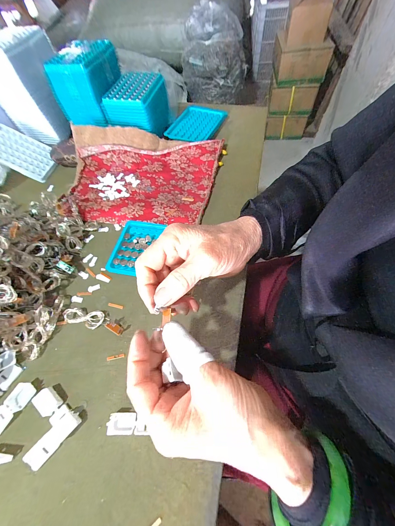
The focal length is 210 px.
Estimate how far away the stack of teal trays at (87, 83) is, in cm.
43.9
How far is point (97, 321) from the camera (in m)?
0.28
